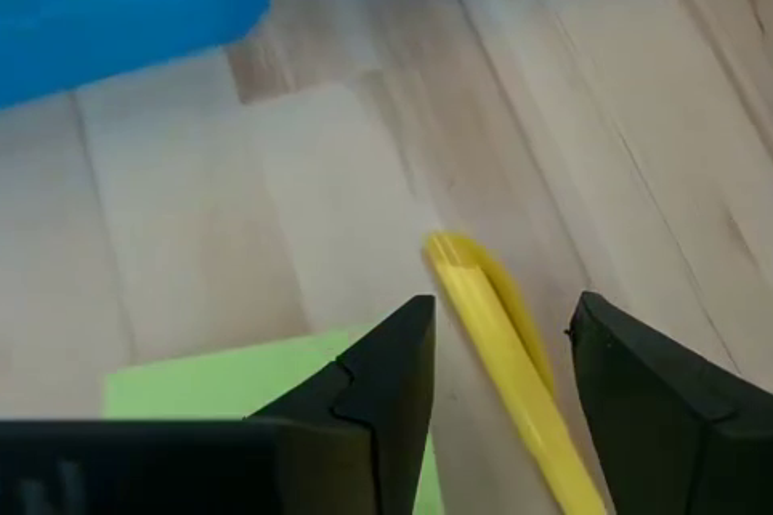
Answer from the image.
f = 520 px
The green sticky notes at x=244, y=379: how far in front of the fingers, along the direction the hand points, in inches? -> Approximately 0.5 in.
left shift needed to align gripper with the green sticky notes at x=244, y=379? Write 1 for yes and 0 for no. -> 1
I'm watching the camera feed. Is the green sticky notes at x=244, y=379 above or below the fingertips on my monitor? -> Below.
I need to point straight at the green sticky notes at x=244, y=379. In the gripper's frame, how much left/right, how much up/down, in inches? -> Left by 2.6 in / down by 1.0 in.
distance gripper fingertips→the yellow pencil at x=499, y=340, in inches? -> 1.2 in.
